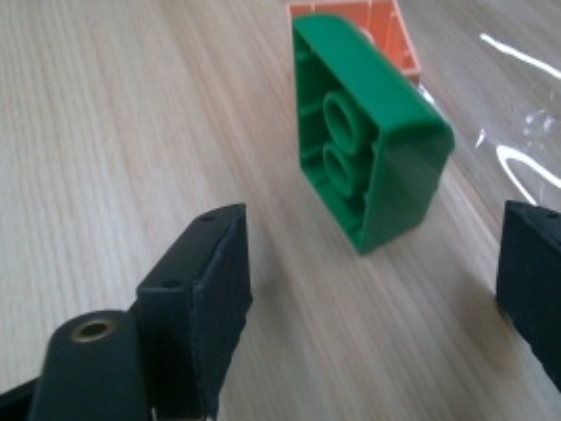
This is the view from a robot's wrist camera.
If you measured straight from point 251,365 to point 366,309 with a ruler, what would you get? 2.8 centimetres.
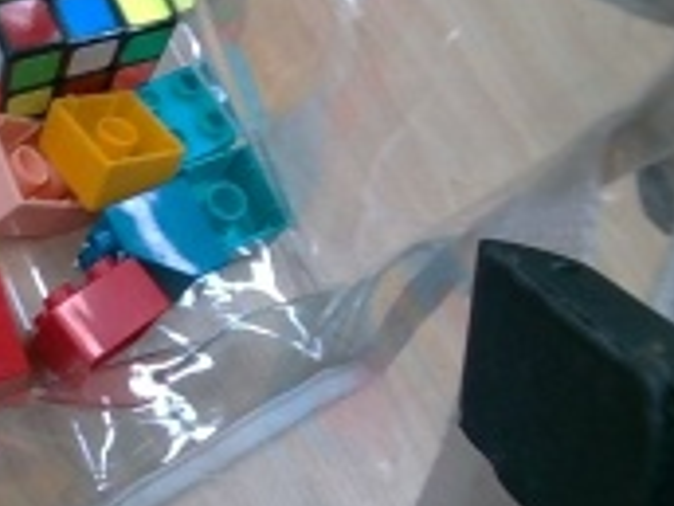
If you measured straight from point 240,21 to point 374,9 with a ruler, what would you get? 6.3 centimetres.
